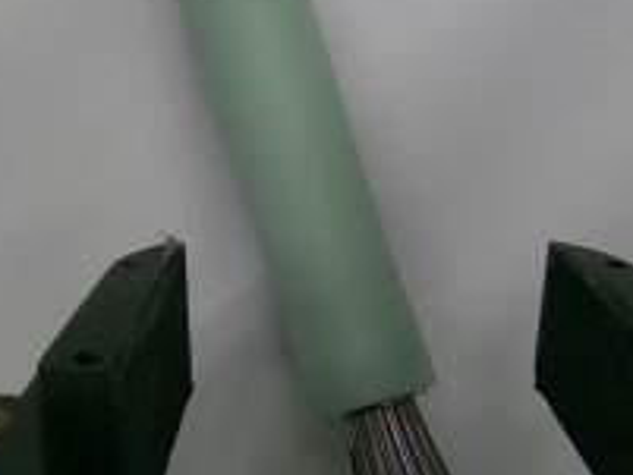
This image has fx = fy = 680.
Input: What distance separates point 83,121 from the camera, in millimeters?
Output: 142 millimeters
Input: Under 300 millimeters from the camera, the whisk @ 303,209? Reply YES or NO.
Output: YES
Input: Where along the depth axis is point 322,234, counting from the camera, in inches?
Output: 4.5 inches
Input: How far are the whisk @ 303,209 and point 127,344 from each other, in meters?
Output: 0.051 meters
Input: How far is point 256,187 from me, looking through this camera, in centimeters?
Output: 12.2 centimeters
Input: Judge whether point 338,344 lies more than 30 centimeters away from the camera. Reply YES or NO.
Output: NO
